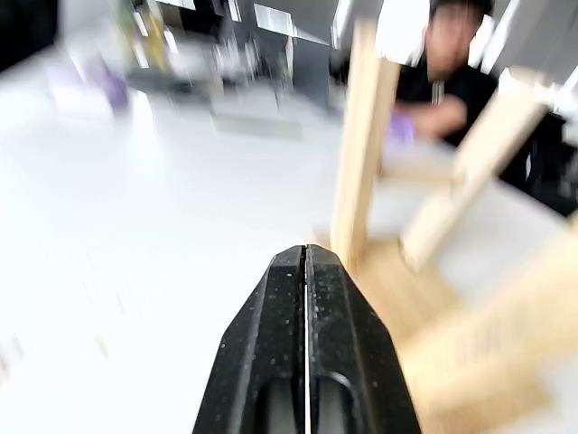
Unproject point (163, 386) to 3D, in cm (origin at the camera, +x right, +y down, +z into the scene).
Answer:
(-9.2, 10.2, 18.6)

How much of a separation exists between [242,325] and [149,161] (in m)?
0.427

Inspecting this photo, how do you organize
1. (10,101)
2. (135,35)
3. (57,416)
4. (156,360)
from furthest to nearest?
(135,35) > (10,101) > (156,360) > (57,416)

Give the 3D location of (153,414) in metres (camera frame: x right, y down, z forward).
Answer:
(-0.091, 0.112, 0.172)

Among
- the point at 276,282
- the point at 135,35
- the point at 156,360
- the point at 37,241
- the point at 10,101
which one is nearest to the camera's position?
the point at 276,282

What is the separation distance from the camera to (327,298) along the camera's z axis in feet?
0.214

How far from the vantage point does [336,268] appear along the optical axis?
2.97 inches

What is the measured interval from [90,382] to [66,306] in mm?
70

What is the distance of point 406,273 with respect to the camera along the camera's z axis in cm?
32.2

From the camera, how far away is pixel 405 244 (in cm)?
34.7

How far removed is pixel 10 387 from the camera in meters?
0.163

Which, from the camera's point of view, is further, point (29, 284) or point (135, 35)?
point (135, 35)

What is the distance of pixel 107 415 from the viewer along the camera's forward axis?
0.166 m

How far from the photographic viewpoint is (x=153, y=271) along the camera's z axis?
257 millimetres

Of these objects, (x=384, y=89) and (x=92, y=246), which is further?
(x=92, y=246)

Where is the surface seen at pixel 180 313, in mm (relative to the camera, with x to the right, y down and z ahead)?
(-100, 66, 230)

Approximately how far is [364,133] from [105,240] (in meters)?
0.263

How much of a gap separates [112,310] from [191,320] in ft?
0.199

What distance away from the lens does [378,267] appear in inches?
12.57

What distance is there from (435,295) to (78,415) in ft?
1.039

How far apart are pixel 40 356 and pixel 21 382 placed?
0.057ft

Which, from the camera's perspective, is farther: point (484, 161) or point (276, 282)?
point (484, 161)

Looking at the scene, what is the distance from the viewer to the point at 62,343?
19.2 cm
